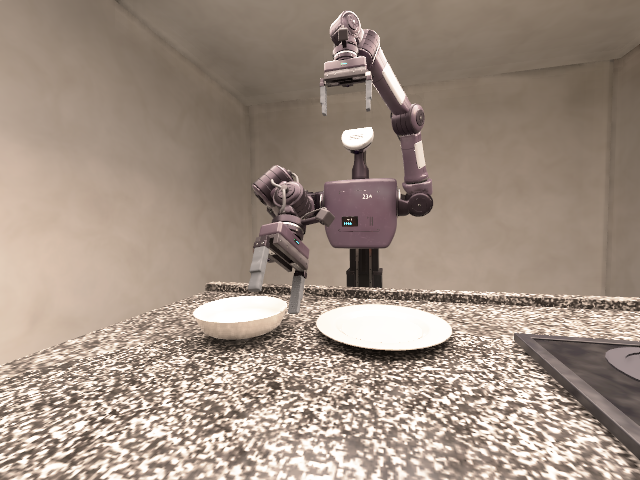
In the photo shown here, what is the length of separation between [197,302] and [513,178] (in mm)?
4137

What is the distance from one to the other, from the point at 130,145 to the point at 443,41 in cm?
315.8

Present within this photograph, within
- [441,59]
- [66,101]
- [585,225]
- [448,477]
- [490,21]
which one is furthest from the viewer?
[585,225]

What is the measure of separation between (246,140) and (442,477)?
15.419 feet

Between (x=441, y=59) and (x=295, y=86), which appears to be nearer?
(x=441, y=59)

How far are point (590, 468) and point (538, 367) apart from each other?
195mm

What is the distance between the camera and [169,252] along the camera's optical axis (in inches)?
113.82

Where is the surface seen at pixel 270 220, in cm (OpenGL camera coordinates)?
(-78.0, 30.7, -452.0)

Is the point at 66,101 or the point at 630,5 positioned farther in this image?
the point at 630,5

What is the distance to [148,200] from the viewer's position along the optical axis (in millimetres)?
2643

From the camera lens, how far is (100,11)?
221.1 centimetres

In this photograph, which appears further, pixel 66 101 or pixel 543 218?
pixel 543 218

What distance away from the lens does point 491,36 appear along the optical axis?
2849 millimetres

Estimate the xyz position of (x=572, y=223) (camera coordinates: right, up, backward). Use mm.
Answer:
(3123, 204, -3547)

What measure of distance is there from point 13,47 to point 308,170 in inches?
122.02

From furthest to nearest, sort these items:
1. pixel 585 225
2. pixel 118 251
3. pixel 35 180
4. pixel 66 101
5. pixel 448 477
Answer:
pixel 585 225
pixel 118 251
pixel 66 101
pixel 35 180
pixel 448 477

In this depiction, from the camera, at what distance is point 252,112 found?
14.751 feet

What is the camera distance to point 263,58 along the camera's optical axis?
3.164 m

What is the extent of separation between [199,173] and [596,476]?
3.642 m

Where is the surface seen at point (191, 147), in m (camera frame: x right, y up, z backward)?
(-1.439, 1.036, -3.212)

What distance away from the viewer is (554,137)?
354.5 cm

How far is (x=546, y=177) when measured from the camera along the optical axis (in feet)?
11.771

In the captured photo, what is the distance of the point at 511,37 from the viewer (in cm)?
287.0
